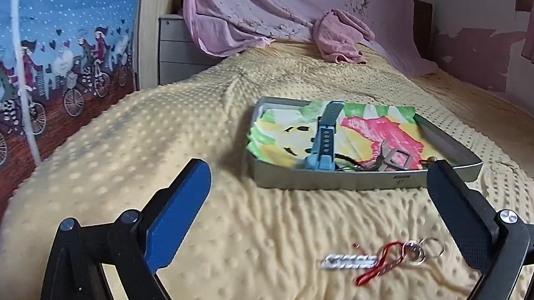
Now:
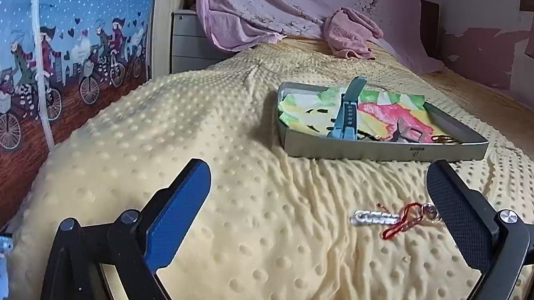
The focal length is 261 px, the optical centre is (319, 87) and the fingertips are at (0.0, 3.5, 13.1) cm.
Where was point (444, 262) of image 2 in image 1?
out of view
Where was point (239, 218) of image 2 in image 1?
[196, 267]
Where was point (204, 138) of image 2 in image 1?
[166, 171]
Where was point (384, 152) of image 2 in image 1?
[364, 182]
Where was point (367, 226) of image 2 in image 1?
[339, 271]
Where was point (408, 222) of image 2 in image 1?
[386, 265]
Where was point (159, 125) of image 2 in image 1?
[121, 158]
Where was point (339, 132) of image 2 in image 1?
[315, 159]
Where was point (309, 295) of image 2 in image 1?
out of view
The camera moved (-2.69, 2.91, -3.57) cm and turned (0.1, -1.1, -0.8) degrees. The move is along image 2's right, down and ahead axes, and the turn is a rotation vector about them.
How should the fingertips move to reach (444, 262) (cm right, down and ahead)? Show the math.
Same point in image 1: out of view, so can't triangulate
Depth by eye: about 16.9 cm
Right of the camera: about 10.8 cm
Down from the camera: about 15.1 cm
Offset = (right, down, depth) - fingertips = (10.8, 15.1, 16.9) - (0.0, 3.5, 13.1) = (10.8, 11.6, 3.8) cm
If I closed now, would that point be between the fingertips? no
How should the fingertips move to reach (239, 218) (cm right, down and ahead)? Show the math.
Same point in image 1: (196, 267)
Lens distortion: too large to triangulate
Depth by eye: about 18.0 cm
Right of the camera: about -6.3 cm
Down from the camera: about 10.3 cm
Offset = (right, down, depth) - fingertips = (-6.3, 10.3, 18.0) - (0.0, 3.5, 13.1) = (-6.3, 6.8, 4.9) cm
If I closed now, would that point be between the fingertips? no
